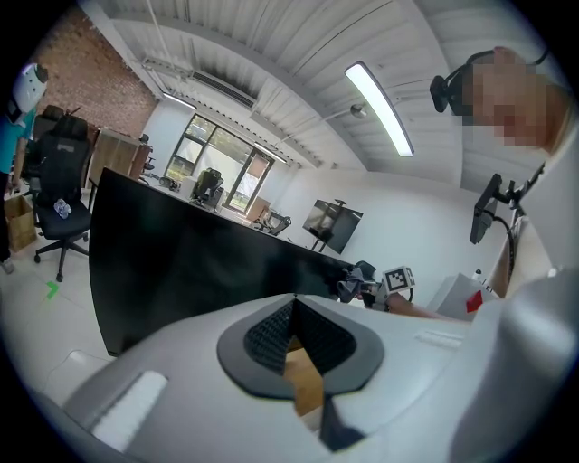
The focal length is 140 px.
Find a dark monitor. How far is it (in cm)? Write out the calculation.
Position in the image: (332, 224)
Edge pixels: (321, 240), (340, 207)
Size in the image = sqrt((340 - 321)^2 + (240 - 207)^2) = 38 px
Real size: about 66.1 cm
Distance from the camera = focal length * real size / size in the image = 140 * 66.1 / 38 = 243.5 cm
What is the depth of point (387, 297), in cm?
31.1
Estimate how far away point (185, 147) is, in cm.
358.7
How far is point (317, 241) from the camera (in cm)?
259.7
